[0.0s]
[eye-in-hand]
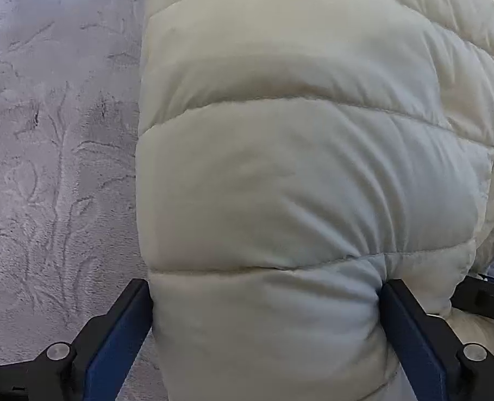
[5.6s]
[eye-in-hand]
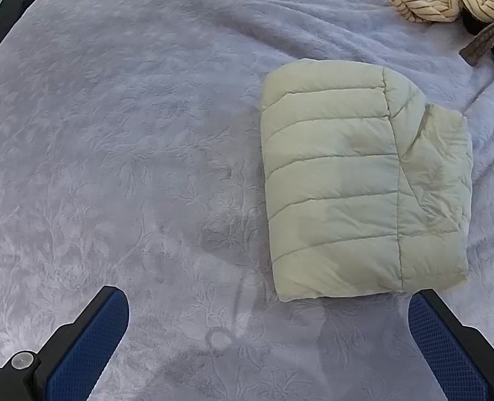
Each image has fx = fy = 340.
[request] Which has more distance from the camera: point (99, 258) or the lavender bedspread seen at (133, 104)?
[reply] the lavender bedspread seen at (133, 104)
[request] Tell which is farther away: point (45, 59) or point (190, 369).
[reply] point (45, 59)
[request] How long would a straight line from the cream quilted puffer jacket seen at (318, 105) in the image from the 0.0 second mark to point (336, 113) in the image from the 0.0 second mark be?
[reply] 0.2 inches
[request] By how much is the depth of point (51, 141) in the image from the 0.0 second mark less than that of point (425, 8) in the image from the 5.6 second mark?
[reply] 15.1 inches
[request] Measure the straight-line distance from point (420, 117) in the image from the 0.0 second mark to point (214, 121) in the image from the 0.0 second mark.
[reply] 2.6 inches
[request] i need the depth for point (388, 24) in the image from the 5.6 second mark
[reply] 22.6 inches
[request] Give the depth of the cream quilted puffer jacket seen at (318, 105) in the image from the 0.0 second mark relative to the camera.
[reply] 3.4 inches
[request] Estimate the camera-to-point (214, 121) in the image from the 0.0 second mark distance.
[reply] 3.4 inches
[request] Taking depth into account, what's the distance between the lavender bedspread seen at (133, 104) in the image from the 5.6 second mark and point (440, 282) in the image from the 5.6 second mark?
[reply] 18.7 inches
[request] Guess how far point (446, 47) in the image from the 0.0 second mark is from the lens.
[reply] 3.7 inches
